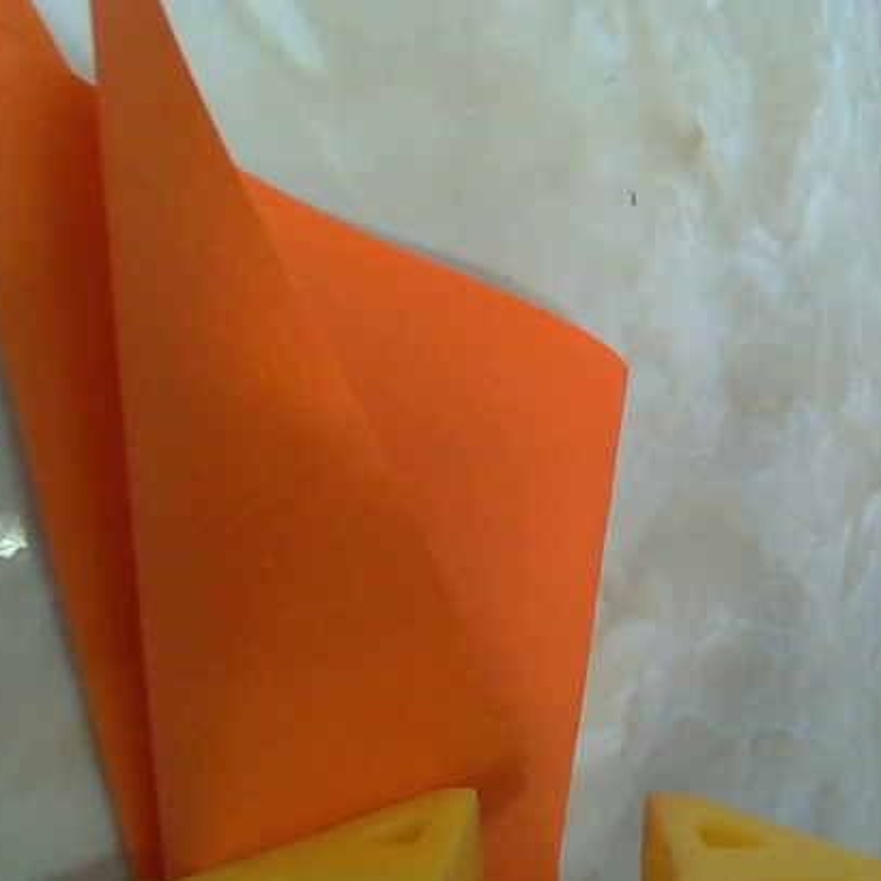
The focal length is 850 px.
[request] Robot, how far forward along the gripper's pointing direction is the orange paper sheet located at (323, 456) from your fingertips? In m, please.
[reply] About 0.008 m.
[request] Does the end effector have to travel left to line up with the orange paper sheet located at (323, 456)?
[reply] Yes.
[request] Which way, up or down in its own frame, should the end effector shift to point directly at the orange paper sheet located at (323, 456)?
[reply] Up.
